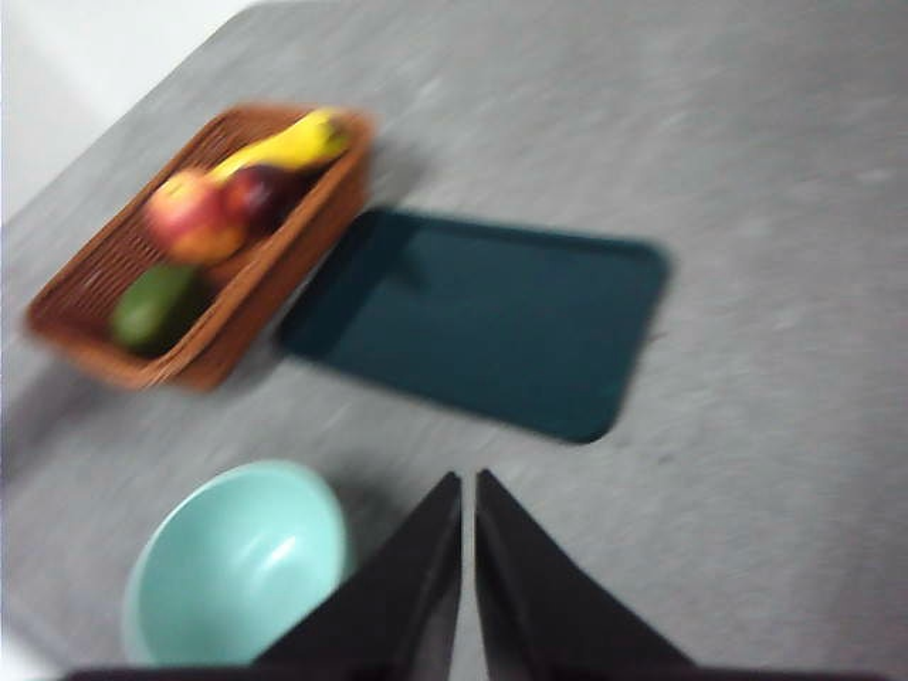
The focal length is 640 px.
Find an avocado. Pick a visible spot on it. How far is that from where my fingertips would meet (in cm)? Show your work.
Where the fingertips would meet: pixel (470, 492), depth ≈ 12.3 cm
Avocado: pixel (162, 304), depth ≈ 46.9 cm
Forward = object depth - fingertip depth = 46.9 - 12.3 = 34.6 cm
Right of the fingertips ≈ -22.2 cm
Down from the fingertips ≈ -5.5 cm
Distance = √(forward² + right² + down²) = √(34.6² + (-22.2)² + (-5.5)²) = 41.5 cm
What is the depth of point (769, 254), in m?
0.417
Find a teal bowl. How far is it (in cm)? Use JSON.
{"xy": [244, 559], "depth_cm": 38.1}
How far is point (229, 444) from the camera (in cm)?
45.1
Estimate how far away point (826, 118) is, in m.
0.474
